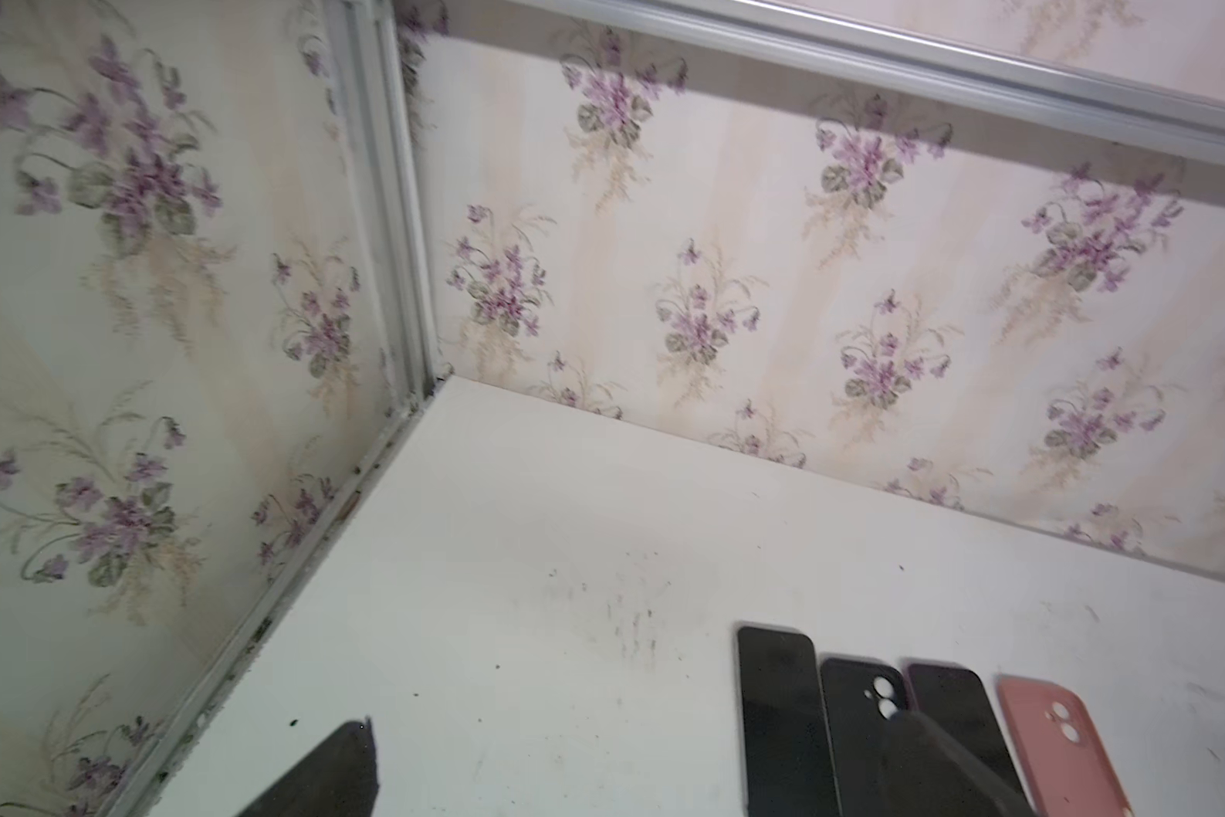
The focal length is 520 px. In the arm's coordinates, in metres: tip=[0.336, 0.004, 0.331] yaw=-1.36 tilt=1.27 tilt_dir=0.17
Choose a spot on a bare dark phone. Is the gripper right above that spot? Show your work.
Bare dark phone: pixel (785, 738)
Going straight down, the gripper lands: below the image
Error right in the image ≈ 0.170 m
Error up in the image ≈ 0.115 m
Image right, in the arm's axes = (cos(yaw), sin(yaw)) = (cos(-1.36), sin(-1.36)) = (0.209, -0.978)
Image up, in the arm's axes = (-sin(yaw), cos(yaw)) = (0.978, 0.209)
Move = error right * image right + error up * image up = 0.170 * (0.209, -0.978) + 0.115 * (0.978, 0.209) = (0.148, -0.142) m
New position = tip + move = (0.336, 0.004) + (0.148, -0.142) = (0.484, -0.138) m
Distance to move = sqrt(0.148^2 + (-0.142)^2) = 0.205 m
Lined up (within 0.02 m)? 0.205 >= 0.02, so no
